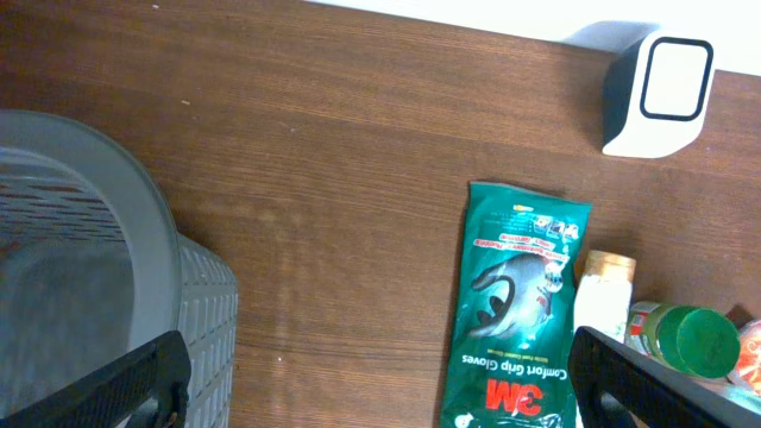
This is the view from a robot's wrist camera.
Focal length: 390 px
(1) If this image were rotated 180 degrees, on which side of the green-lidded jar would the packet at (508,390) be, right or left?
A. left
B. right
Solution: B
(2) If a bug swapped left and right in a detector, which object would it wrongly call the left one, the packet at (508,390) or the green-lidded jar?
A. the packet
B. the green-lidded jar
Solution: B
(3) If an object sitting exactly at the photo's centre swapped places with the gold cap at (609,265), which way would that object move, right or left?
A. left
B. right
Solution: B
